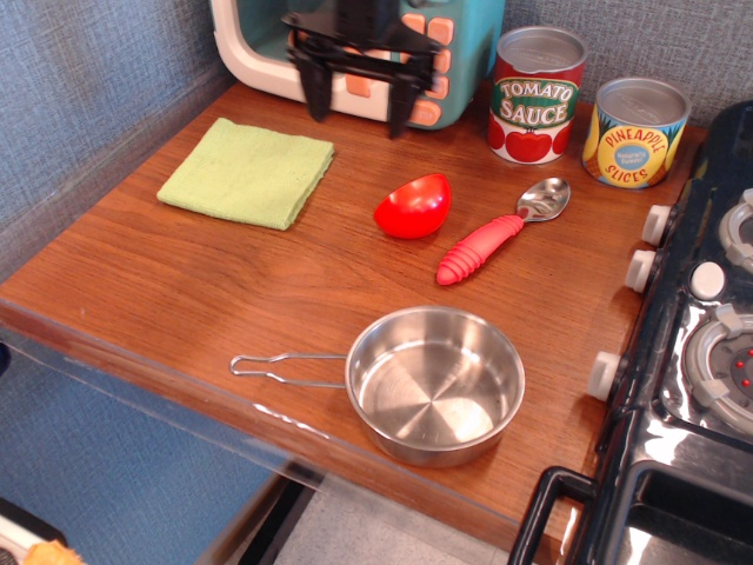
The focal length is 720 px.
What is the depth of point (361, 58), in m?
0.456
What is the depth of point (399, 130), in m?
0.467
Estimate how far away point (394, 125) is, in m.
0.466
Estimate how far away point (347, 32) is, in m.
0.433
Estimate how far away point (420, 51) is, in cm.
42.9
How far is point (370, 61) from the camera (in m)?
0.453
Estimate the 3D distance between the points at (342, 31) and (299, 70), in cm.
4.3
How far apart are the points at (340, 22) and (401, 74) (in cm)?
4.8
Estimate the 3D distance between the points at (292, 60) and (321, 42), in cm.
2.3
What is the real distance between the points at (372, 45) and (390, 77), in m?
0.026
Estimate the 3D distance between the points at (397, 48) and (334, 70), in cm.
5.0
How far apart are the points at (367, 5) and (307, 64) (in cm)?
5.9
